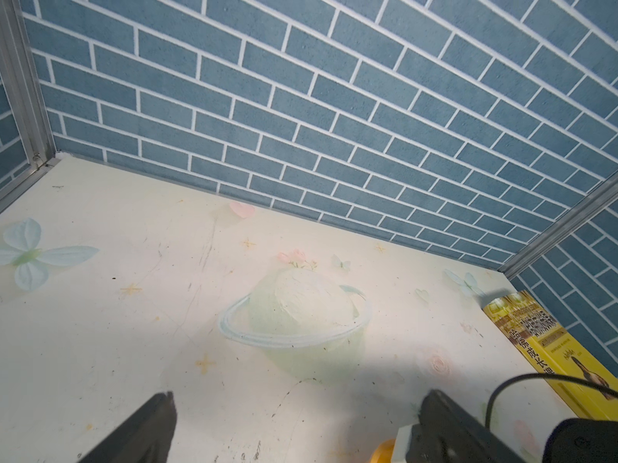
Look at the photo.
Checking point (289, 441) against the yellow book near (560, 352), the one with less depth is point (289, 441).
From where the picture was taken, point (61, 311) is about 27 cm away.
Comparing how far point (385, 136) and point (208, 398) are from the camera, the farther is point (385, 136).
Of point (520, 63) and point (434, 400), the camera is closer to point (434, 400).
